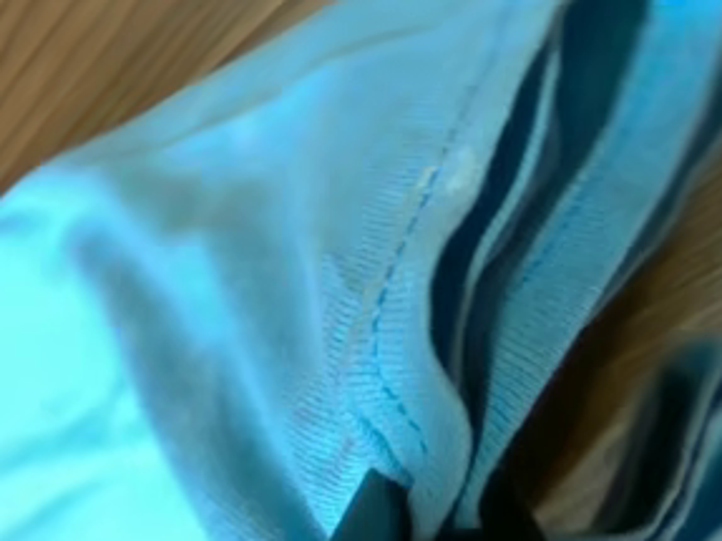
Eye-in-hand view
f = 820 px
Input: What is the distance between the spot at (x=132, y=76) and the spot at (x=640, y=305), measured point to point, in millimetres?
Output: Somewhere around 175 millimetres.
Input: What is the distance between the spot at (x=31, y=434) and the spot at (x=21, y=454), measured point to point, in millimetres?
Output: Somewhere around 13 millimetres.
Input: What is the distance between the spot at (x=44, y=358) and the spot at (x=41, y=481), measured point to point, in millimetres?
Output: Somewhere around 59 millimetres.
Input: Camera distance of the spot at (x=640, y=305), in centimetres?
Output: That's 22.1 centimetres.
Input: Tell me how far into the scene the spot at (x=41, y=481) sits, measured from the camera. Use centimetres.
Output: It's roughly 34.9 centimetres from the lens.
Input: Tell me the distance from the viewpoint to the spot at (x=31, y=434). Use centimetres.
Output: It's about 34.2 centimetres away.
